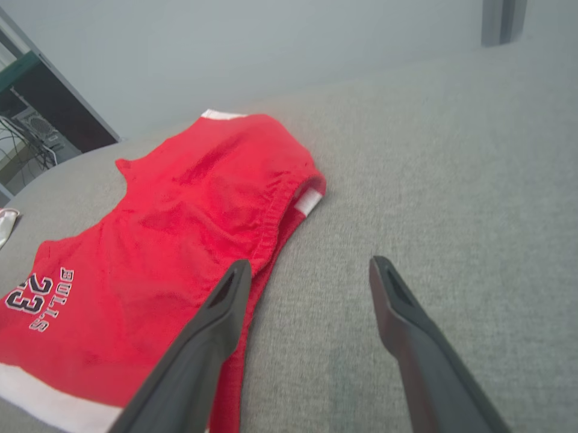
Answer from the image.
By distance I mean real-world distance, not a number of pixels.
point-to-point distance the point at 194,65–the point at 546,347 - 78 centimeters
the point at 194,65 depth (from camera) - 71 centimeters
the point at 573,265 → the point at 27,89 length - 161 centimeters
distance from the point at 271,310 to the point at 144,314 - 9 centimeters
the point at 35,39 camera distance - 73 centimeters
